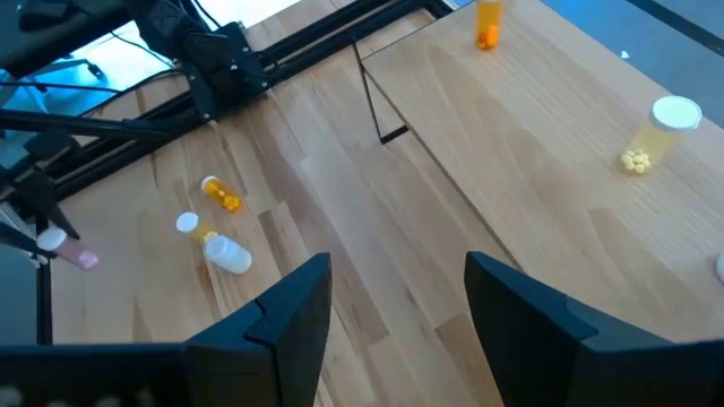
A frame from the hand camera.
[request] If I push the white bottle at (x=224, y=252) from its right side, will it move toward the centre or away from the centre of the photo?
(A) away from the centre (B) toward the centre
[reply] (A) away from the centre
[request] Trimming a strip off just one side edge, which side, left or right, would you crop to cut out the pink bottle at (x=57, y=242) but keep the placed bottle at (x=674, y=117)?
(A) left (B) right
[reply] (A) left
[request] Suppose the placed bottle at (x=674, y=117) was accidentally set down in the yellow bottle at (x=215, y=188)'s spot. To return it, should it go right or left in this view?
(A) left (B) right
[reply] (B) right
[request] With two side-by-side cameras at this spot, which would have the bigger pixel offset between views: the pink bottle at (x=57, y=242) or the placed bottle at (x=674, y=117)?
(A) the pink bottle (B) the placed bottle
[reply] (B) the placed bottle
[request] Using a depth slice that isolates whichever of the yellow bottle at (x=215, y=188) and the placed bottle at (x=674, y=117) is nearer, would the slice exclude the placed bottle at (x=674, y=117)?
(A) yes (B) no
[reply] (B) no
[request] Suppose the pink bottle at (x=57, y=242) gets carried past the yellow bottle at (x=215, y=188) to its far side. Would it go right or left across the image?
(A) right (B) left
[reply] (A) right
